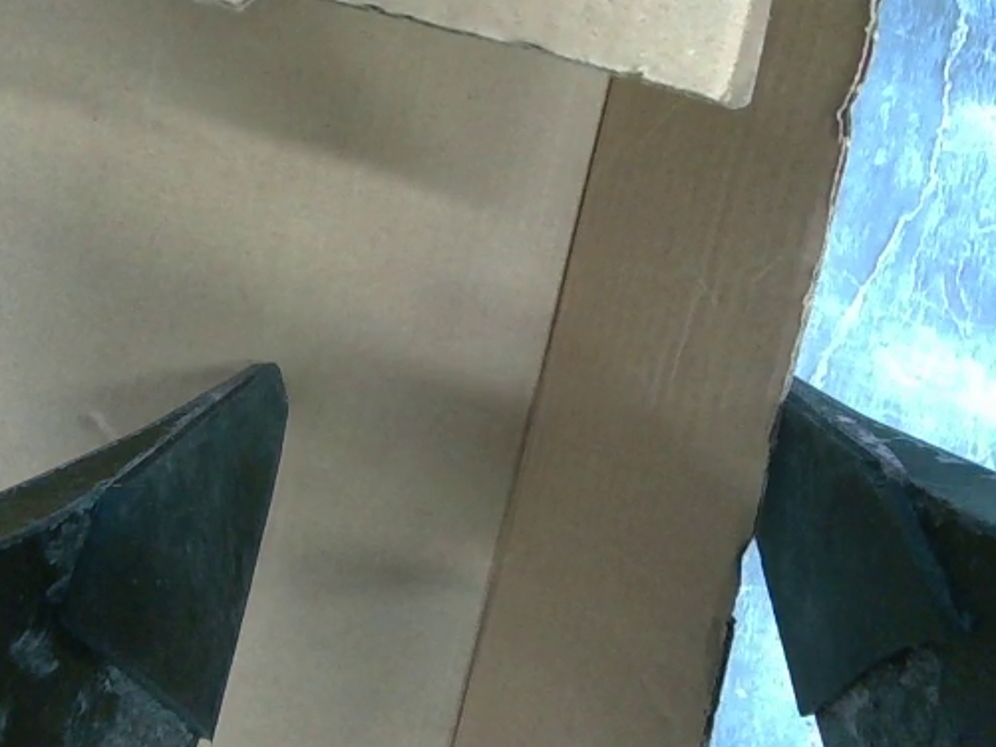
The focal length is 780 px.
[request] how far forward along the gripper's pointing direction is the box located at x=388, y=132 relative to the finger tips
Use a full sentence.
[reply] Depth-wise, along the approach, the box located at x=388, y=132 lies in front of the fingers by 42 millimetres.
[request] Is the gripper's aim off the box located at x=388, y=132 by no more than 16 millimetres? True or false?
[reply] False
